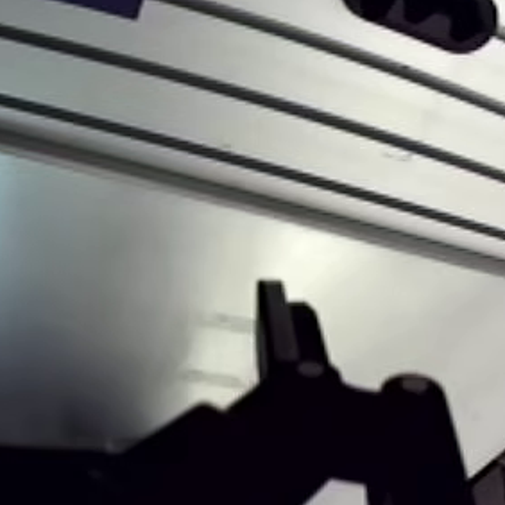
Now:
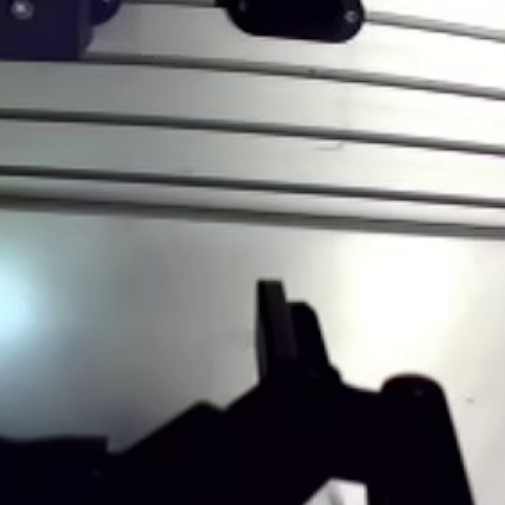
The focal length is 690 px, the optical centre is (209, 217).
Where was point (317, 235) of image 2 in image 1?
[341, 239]
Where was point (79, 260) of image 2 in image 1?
[65, 216]
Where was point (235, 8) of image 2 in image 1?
out of view
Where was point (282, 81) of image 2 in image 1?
[370, 73]
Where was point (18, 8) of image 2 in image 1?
out of view
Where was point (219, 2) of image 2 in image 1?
out of view
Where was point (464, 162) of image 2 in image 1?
out of view
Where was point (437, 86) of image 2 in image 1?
out of view
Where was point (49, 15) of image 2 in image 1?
out of view
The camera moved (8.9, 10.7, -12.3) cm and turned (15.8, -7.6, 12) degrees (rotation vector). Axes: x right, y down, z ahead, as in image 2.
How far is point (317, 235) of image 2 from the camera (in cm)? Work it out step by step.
Match in image 1: (341, 239)
Lens distortion: small
With the camera's turn undone = (341, 239) rotated by (-15.8, 7.6, -12) degrees = (470, 398)
Shift in y = 398 - 235 = 163 px
Pixels from centre = 398 - 217 = 181 px
Depth = (focal length · move down - pixels from centre · move ahead) / shift = (690 · 10.7 - 181 · (-12.3)) / 163 = (7383 - (-2226.3)) / 163 = 9609.3 / 163 = 59.0 cm
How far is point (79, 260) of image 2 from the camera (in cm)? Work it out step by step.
Match in image 1: (65, 216)
Lens distortion: small
With the camera's turn undone = (65, 216) rotated by (-15.8, 7.6, -12) degrees = (178, 430)
Shift in y = 430 - 260 = 170 px
Pixels from centre = 430 - 217 = 213 px
Depth = (focal length · move down - pixels from centre · move ahead) / shift = (690 · 10.7 - 213 · (-12.3)) / 170 = (7383 - (-2619.9)) / 170 = 10002.9 / 170 = 58.8 cm
